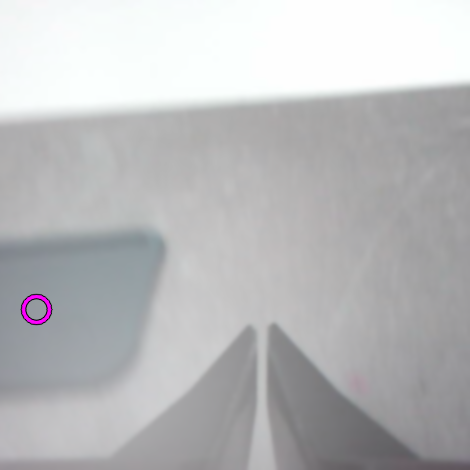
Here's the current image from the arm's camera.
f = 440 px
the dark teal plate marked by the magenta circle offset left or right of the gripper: 17 centimetres left.
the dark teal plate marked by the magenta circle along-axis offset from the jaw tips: 18 centimetres.
